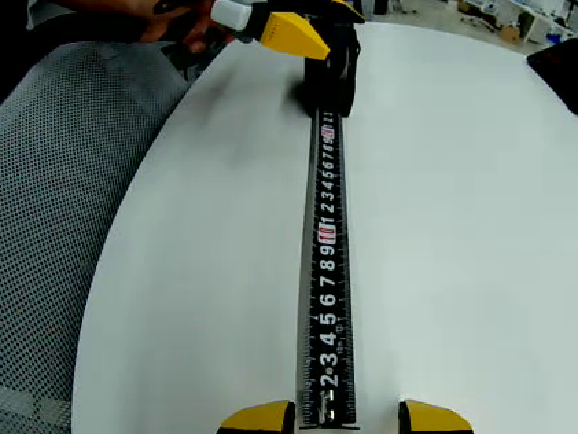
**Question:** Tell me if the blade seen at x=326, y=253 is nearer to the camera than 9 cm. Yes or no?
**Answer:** No.

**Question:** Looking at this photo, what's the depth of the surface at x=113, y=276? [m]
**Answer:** 0.180 m.

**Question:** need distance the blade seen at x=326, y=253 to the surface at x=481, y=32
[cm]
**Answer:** 417.9 cm.

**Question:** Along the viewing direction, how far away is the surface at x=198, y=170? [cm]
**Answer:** 23.1 cm.

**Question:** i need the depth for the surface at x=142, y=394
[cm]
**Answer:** 13.0 cm.

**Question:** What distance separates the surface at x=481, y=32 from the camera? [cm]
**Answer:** 259.0 cm.

